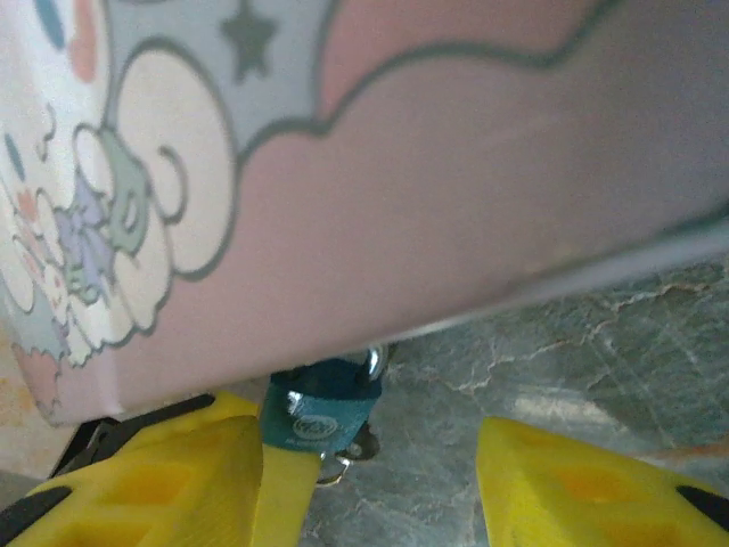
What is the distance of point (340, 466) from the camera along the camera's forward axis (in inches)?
6.53

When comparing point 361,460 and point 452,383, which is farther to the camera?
point 361,460

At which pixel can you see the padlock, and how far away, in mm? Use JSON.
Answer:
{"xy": [319, 410], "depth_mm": 102}

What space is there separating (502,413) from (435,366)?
0.070 ft

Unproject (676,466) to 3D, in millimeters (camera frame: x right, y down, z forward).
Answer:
(62, 40, 89)

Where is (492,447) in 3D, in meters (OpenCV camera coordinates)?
(0.023, 0.033, 0.083)

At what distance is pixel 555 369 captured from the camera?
0.10 meters

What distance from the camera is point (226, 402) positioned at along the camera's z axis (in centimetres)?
13.2

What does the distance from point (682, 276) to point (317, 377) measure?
7.7cm

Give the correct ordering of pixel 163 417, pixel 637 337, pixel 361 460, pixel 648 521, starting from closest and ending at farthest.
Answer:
1. pixel 648 521
2. pixel 637 337
3. pixel 163 417
4. pixel 361 460

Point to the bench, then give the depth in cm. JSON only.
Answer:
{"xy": [570, 342], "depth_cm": 9.7}

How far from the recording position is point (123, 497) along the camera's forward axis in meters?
0.07

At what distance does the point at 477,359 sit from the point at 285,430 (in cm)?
5.1

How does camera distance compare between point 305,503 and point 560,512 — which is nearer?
point 560,512

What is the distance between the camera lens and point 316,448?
10.9 cm

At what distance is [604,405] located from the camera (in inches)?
3.77

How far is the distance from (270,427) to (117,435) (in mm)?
65

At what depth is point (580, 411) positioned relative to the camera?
0.10 meters

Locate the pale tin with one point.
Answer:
[456,205]

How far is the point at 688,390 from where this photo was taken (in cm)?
8.4
